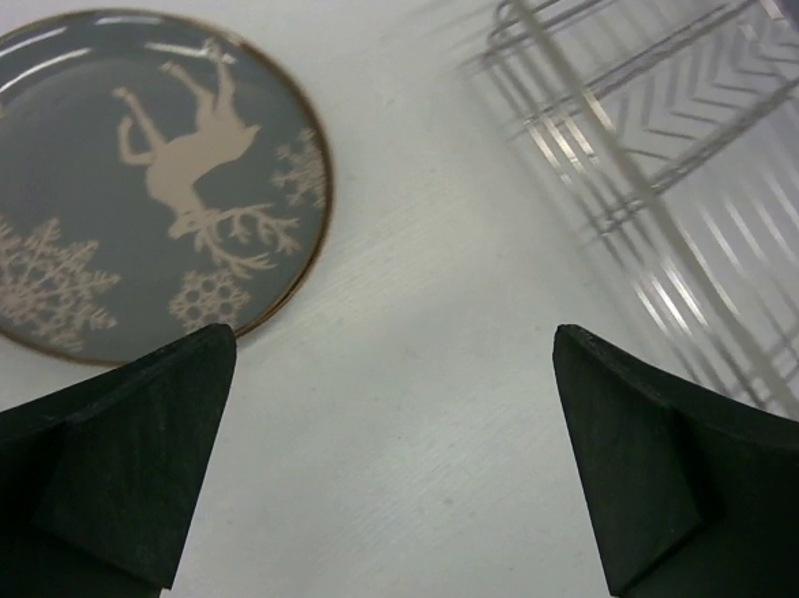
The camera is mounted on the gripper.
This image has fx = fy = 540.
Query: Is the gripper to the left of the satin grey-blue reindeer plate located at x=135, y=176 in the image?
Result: No.
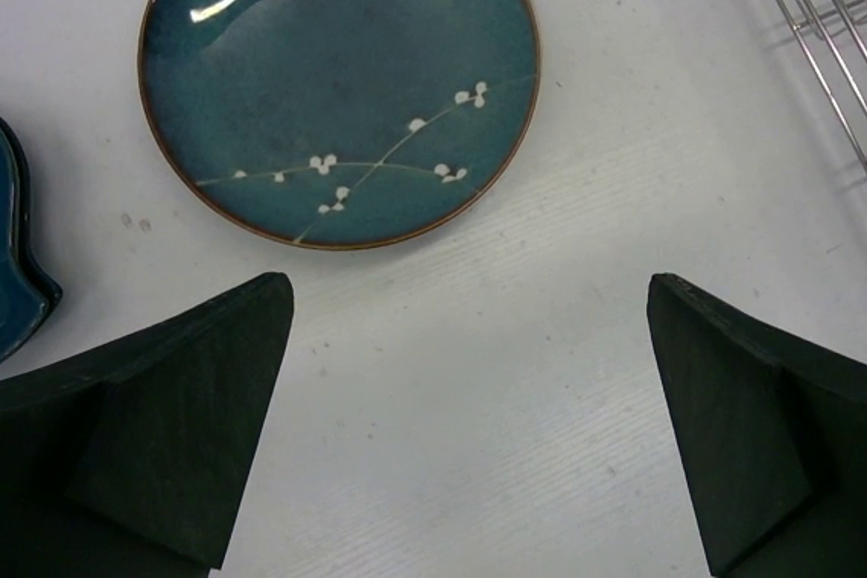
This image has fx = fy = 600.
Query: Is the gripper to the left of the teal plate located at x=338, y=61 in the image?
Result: No.
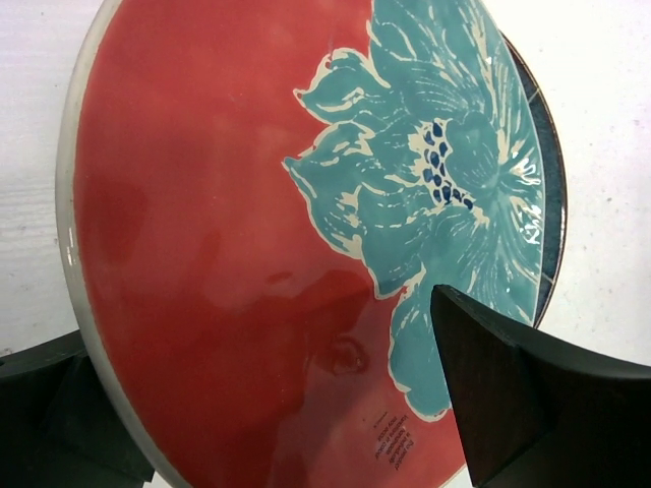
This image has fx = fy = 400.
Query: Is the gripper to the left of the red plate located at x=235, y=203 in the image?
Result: No.
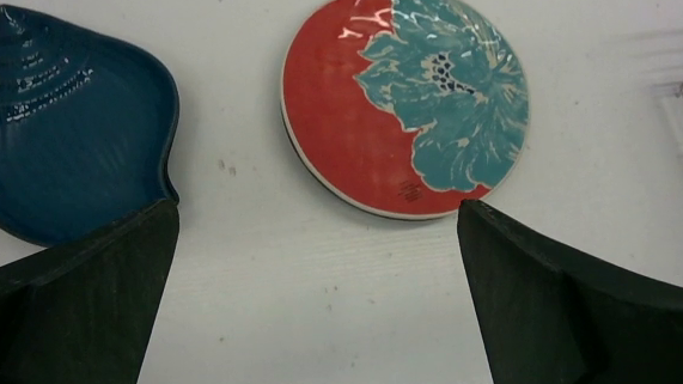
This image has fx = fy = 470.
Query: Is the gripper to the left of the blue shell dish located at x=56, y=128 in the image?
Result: No.
